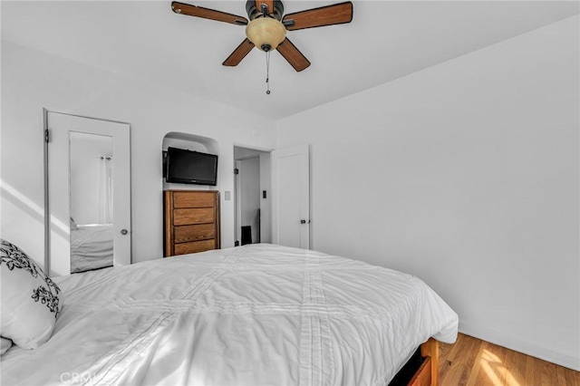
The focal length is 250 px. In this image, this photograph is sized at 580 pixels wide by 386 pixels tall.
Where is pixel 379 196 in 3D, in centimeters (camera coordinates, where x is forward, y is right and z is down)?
(291, 105, 4)

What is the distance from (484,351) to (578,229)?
46.0 inches

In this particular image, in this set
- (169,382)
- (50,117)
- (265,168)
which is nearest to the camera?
(169,382)

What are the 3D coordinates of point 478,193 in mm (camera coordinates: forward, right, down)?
(2234, 1694, 4)

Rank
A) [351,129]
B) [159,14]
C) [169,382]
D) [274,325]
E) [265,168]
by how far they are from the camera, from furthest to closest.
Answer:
1. [265,168]
2. [351,129]
3. [159,14]
4. [274,325]
5. [169,382]

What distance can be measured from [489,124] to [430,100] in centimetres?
59

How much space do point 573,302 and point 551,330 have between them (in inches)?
10.6

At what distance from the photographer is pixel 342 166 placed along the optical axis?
3.29 meters

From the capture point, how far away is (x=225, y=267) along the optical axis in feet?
5.19

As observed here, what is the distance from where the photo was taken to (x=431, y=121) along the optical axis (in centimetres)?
252

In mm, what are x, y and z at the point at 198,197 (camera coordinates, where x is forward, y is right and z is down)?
(3041, -1117, 61)

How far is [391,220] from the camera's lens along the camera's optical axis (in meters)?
2.81

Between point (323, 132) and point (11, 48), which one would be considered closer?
point (11, 48)

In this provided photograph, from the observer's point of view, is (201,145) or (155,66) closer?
(155,66)

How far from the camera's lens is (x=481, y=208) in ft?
7.27

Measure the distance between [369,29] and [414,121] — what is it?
1.12 meters

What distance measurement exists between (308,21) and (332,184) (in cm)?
216

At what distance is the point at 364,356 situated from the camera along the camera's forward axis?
0.84 m

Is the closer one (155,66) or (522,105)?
(522,105)

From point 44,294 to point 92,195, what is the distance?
192 cm

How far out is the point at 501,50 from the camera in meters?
2.13

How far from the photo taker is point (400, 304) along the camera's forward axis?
113 centimetres

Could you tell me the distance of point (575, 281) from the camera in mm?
1813
